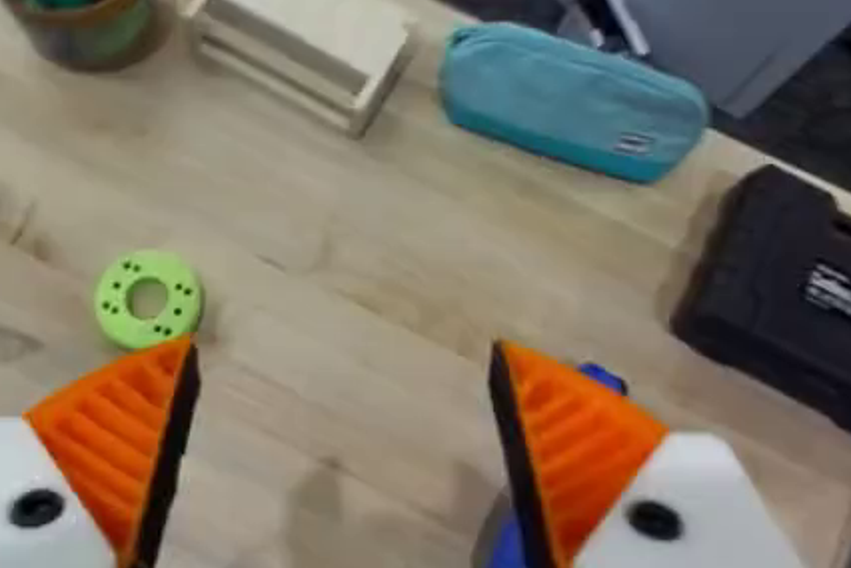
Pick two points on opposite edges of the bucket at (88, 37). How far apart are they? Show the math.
Actual size ≈ 11.7 cm
Edges: (14, 17), (152, 17)
Size in pixels = 152 - 14 = 138 px
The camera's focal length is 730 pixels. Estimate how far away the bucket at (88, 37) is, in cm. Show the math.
Distance = focal length · actual size / size in pixels = 730 · 11.7 / 138 = 61.9 cm
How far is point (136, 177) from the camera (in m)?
0.67
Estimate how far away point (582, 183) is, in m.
0.69
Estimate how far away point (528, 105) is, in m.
0.65
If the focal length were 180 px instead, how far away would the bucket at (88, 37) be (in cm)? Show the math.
Distance = focal length · actual size / size in pixels = 180 · 11.7 / 138 = 15.3 cm
